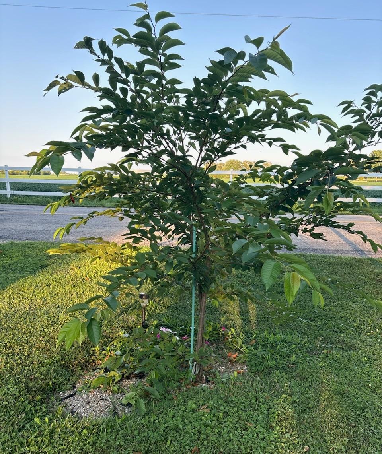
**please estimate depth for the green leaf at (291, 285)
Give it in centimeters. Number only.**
223

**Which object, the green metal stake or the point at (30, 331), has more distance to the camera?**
point at (30, 331)

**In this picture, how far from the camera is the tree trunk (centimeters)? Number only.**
373

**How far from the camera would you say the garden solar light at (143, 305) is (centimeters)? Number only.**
395

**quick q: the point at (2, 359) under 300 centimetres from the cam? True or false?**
False.

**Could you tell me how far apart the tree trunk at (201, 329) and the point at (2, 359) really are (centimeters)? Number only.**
163

